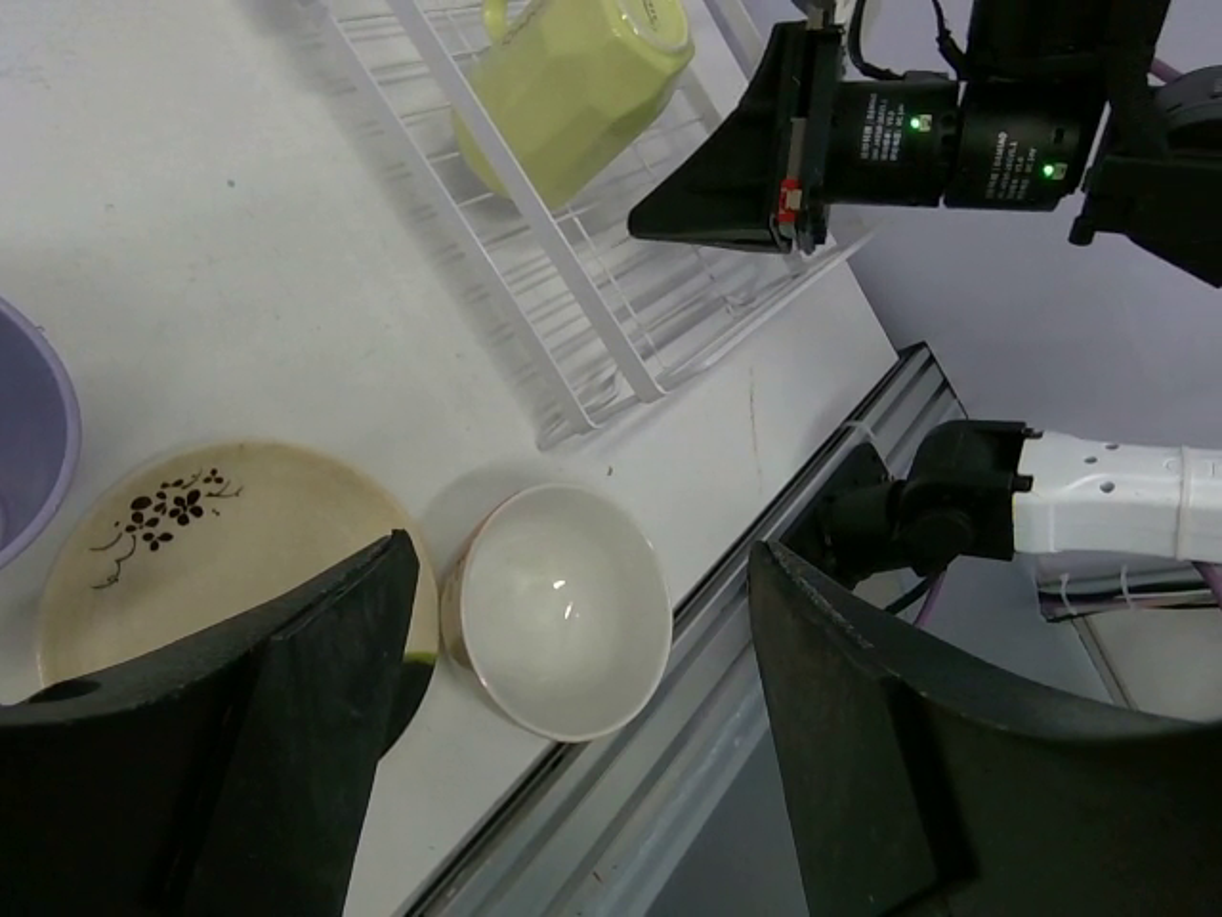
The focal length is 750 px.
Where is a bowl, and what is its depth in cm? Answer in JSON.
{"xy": [554, 600], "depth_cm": 40.8}
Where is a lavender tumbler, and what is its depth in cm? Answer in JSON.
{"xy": [41, 415], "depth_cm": 21.3}
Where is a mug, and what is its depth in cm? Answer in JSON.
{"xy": [579, 75], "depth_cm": 33.7}
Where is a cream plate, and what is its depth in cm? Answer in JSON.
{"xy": [210, 533], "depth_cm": 31.0}
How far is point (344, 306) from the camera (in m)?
0.377
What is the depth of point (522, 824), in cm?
36.4
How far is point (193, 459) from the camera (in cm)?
30.4
